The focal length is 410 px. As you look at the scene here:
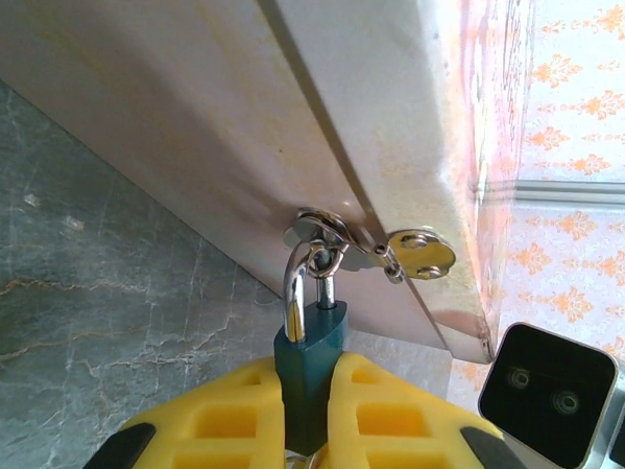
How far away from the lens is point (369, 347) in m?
0.292

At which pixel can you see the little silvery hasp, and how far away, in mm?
(326, 232), 86 mm

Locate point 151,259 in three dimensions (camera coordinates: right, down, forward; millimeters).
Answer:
(-47, 7, 118)

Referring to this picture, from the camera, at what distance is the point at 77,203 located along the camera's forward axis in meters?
0.097

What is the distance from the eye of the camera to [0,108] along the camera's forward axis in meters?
0.081

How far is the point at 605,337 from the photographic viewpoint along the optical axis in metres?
0.642

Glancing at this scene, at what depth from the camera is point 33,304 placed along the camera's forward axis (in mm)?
90

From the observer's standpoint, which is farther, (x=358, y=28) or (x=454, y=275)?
(x=454, y=275)

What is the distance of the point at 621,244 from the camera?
68.6 centimetres

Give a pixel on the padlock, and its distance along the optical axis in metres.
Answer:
(310, 345), 0.081 metres

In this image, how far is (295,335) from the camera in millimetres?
82

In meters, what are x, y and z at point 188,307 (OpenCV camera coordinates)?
(-0.040, 0.024, 0.133)

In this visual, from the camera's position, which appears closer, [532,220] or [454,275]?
[454,275]

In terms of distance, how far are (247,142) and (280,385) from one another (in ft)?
0.151

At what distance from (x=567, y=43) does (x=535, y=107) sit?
0.115m

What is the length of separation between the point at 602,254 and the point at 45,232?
0.811 metres

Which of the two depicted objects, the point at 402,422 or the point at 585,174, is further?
the point at 585,174

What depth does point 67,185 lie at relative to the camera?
3.71 inches

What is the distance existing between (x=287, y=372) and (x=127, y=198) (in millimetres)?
64
